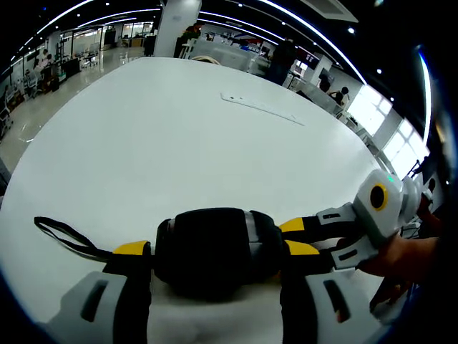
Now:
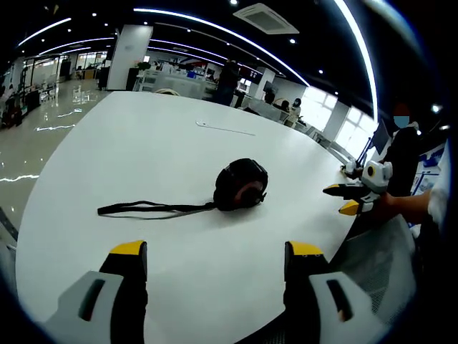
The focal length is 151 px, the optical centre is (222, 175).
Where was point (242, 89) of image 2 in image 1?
[296, 71]
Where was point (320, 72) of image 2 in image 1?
[379, 71]
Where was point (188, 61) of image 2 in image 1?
[242, 37]
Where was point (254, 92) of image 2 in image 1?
[309, 77]
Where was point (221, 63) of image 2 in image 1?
[277, 43]
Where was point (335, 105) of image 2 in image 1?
[389, 112]
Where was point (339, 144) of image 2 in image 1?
[386, 155]
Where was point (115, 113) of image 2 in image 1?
[121, 81]
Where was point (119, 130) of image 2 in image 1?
[107, 103]
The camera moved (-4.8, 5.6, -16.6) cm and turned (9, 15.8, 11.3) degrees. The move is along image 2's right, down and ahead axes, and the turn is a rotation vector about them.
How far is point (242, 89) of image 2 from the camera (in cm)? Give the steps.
Match in image 1: (296, 71)
Lens distortion: too large to triangulate
Depth by eye ≈ 347.9 cm
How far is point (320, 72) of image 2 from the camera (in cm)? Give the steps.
Match in image 1: (379, 71)
Lens distortion: too large to triangulate
Depth by eye ≈ 347.7 cm
